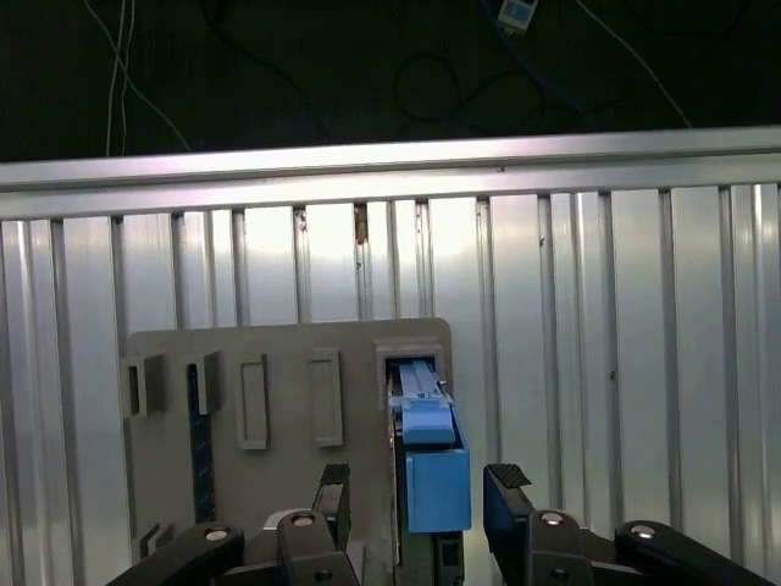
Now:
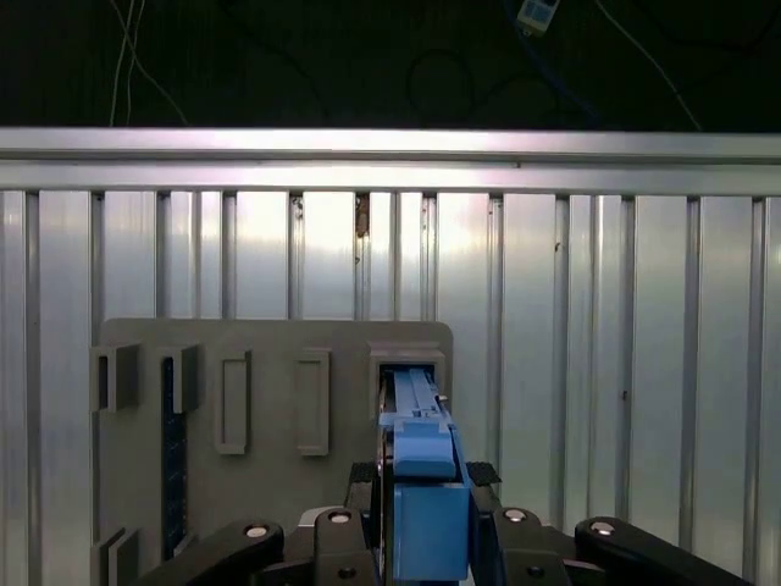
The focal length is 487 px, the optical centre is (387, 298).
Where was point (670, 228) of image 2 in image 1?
[645, 220]
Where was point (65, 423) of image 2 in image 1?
[98, 430]
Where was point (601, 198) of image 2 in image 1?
[579, 195]
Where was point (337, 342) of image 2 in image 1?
[345, 341]
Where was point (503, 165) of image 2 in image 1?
[488, 169]
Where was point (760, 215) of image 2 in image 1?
[727, 202]
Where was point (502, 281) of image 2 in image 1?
[492, 277]
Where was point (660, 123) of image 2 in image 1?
[644, 113]
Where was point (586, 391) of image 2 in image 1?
[576, 373]
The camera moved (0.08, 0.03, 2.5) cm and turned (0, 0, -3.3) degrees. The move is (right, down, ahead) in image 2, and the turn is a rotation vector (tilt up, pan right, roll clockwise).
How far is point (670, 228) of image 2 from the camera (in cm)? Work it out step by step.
Same point in image 1: (645, 220)
Lens distortion: small
Corrected for the turn = (645, 220) rotated by (0, 0, 3.3) degrees = (649, 235)
Disparity in x = 649 − 670 = -21 px
Pixels from centre = 649 − 387 = 262 px
Depth = (focal length × move right − pixels from centre × move ahead) ÷ disparity = (487 × 0.08 − 262 × 2.5) ÷ (-21) = (38.96 − 655) ÷ (-21) = -616.04 ÷ (-21) = 29.3 cm
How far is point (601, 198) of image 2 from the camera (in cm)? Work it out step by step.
Same point in image 1: (579, 195)
Lens distortion: small
Corrected for the turn = (579, 195) rotated by (0, 0, 3.3) degrees = (585, 206)
Disparity in x = 585 − 601 = -16 px
Pixels from centre = 585 − 387 = 198 px
Depth = (focal length × move right − pixels from centre × move ahead) ÷ disparity = (487 × 0.08 − 198 × 2.5) ÷ (-16) = (38.96 − 495) ÷ (-16) = -456.04 ÷ (-16) = 28.5 cm
